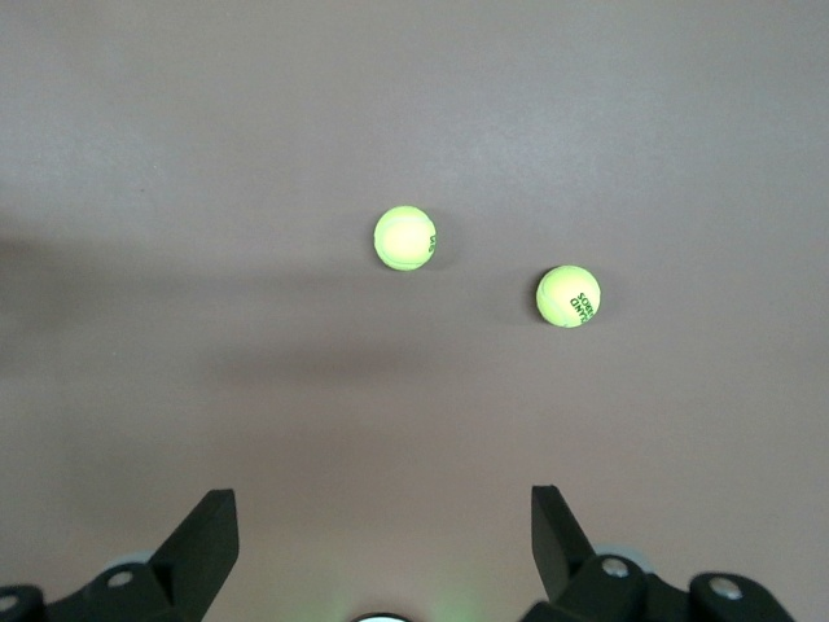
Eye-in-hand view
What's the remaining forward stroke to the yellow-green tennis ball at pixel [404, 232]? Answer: roughly 371 mm
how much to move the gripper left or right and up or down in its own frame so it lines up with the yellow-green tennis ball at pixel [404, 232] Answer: right: 1 mm, up: 101 mm
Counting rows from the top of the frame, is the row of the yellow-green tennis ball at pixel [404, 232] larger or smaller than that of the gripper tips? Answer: smaller
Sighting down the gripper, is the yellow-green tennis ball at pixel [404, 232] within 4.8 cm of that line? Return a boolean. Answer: false
